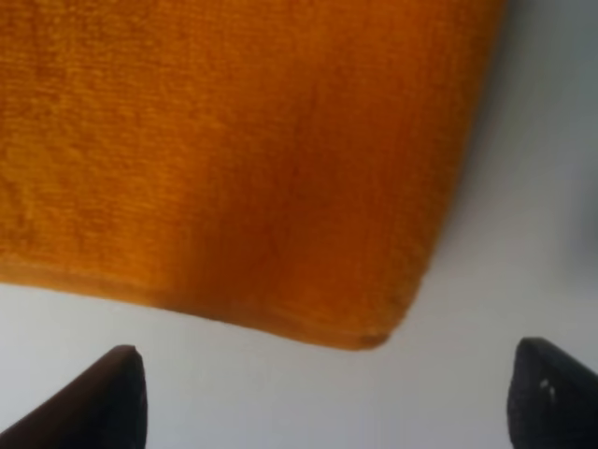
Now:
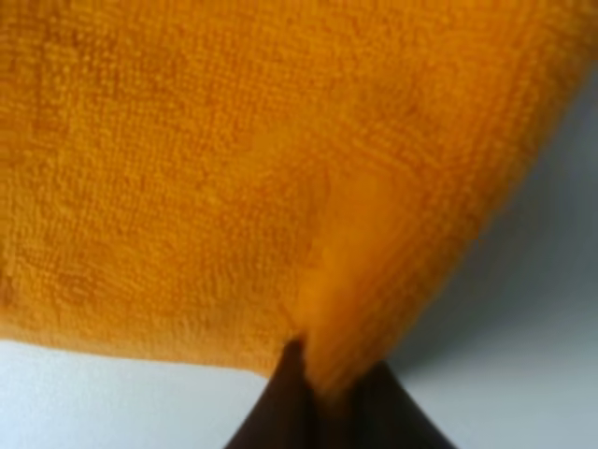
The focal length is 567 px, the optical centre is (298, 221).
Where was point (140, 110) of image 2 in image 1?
[131, 53]
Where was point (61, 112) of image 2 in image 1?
[61, 61]
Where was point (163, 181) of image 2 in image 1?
[157, 116]
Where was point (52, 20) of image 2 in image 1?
out of view
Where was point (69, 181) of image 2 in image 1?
[73, 125]
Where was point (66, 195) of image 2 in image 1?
[72, 137]
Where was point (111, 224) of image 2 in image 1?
[114, 161]
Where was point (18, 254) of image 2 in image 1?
[32, 198]
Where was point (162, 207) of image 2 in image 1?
[158, 140]
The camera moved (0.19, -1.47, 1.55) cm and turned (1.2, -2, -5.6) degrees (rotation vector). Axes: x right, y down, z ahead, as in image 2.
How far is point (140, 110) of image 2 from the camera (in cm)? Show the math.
In image 1: (131, 53)
Lens distortion: small
Corrected for the turn = (131, 53) rotated by (-1.2, 2, 5.6) degrees = (170, 53)
Disparity in y = 53 - 110 = -57 px
Pixels from centre = 53 - 221 = -168 px
Depth = (focal length * move down - pixels from centre * move ahead) / disparity = (567 * (-1.47) - (-168) * 1.55) / (-57) = (-833.49 - (-260.4)) / (-57) = -573.09 / (-57) = 10.1 cm
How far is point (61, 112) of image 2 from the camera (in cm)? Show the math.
In image 1: (61, 61)
Lens distortion: small
Corrected for the turn = (61, 61) rotated by (-1.2, 2, 5.6) degrees = (101, 55)
Disparity in y = 55 - 112 = -57 px
Pixels from centre = 55 - 221 = -166 px
Depth = (focal length * move down - pixels from centre * move ahead) / disparity = (567 * (-1.47) - (-166) * 1.55) / (-57) = (-833.49 - (-257.3)) / (-57) = -576.19 / (-57) = 10.1 cm
